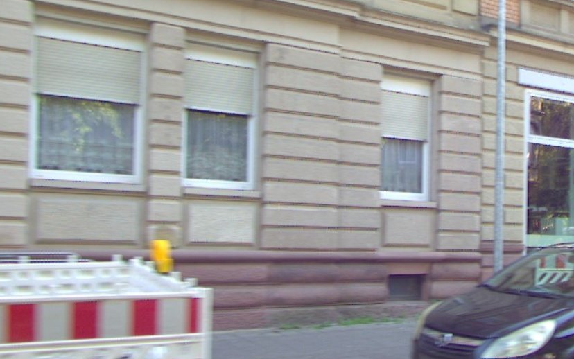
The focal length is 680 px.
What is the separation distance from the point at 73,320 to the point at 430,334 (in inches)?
113

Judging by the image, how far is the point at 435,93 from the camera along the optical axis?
11.3m

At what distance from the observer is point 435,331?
5.61 meters

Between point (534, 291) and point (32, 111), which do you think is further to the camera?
point (32, 111)

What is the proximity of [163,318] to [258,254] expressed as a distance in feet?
15.0

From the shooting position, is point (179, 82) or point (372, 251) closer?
point (179, 82)

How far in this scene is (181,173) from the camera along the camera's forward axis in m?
9.48

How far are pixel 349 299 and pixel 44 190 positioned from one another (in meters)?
4.60

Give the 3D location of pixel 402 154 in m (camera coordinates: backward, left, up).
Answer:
(-11.43, -1.96, 0.40)

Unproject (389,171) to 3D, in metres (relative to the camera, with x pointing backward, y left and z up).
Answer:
(-11.23, -1.70, 0.12)

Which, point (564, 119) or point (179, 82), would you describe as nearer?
point (179, 82)

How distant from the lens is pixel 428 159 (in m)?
11.3

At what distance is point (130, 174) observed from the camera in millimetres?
9166

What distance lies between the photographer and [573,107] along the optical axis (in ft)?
43.8

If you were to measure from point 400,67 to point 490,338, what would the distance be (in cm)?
659

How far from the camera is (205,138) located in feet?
31.9

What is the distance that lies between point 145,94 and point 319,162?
2.64m

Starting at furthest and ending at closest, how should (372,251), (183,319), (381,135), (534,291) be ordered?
1. (381,135)
2. (372,251)
3. (534,291)
4. (183,319)

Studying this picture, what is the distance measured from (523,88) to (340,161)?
4.13 metres

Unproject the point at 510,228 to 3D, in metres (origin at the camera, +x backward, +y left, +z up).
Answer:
(-11.81, -3.97, -0.83)

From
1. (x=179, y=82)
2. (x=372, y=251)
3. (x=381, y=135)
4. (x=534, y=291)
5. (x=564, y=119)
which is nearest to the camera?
(x=534, y=291)

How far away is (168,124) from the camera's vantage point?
9.14m

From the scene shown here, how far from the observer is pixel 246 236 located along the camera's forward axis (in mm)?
9629
